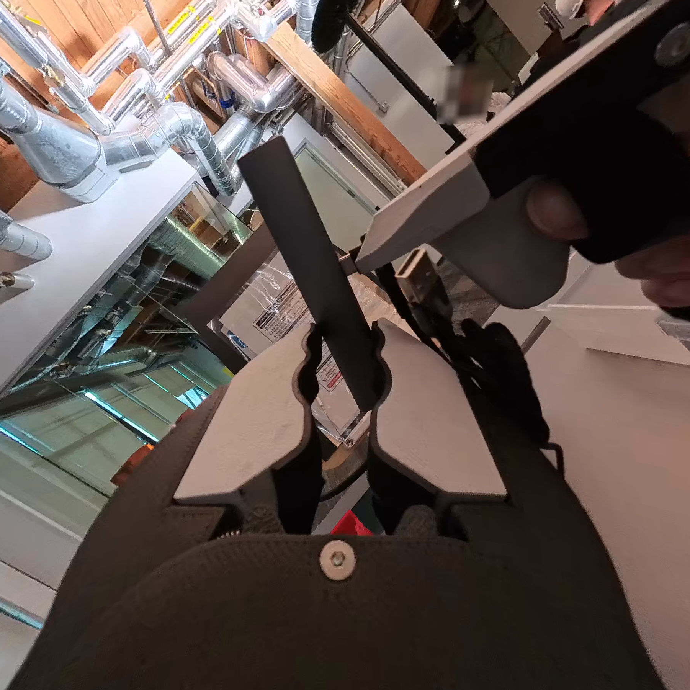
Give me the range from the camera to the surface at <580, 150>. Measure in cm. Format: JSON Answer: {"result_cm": 7.7}
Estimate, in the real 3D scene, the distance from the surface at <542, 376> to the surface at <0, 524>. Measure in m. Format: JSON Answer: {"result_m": 3.678}
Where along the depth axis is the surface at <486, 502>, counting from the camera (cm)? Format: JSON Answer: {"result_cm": 6.2}
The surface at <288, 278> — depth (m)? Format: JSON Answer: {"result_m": 0.536}
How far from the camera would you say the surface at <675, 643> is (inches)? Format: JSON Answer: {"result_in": 8.0}
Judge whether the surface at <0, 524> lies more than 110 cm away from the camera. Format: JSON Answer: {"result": true}
